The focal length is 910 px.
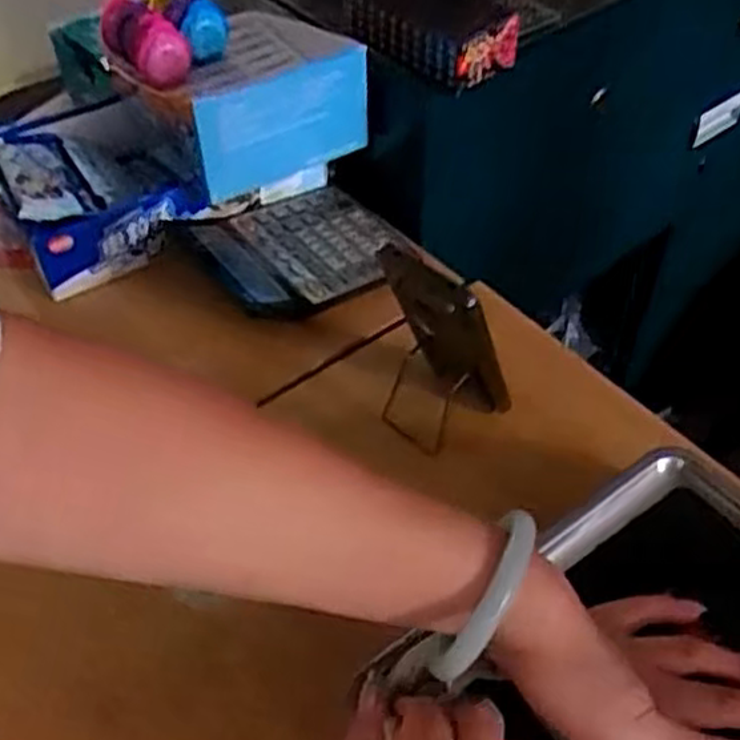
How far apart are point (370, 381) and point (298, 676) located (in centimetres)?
26.9

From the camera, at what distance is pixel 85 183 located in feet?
2.672

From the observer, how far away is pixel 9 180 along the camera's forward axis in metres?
0.775

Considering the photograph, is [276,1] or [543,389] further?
[276,1]

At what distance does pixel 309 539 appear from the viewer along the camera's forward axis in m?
0.329

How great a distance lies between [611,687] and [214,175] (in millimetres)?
565

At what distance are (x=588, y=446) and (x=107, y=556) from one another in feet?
1.445

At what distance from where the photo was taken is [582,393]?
686mm

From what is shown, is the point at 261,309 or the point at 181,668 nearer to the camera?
the point at 181,668

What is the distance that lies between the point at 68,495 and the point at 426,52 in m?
0.541

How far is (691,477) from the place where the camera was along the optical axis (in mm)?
492

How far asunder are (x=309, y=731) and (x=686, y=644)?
0.229 meters

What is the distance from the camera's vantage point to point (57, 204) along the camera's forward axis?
759mm

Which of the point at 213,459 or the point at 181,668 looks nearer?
the point at 213,459

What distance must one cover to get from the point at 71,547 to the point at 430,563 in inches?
5.16

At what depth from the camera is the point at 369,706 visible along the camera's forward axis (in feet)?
1.222

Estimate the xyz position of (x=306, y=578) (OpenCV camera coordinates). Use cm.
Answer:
(-2.4, 7.9, 34.0)

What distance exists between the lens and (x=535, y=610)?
35.3 centimetres

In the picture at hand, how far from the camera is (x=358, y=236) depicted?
32.55 inches

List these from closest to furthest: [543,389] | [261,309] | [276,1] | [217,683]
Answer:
[217,683] → [543,389] → [261,309] → [276,1]

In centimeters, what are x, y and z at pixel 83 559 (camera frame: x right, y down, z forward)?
(-10.4, 7.0, 33.1)

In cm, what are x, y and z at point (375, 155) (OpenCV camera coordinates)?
(0.7, -20.0, 87.8)

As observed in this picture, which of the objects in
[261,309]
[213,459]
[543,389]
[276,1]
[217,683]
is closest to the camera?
[213,459]
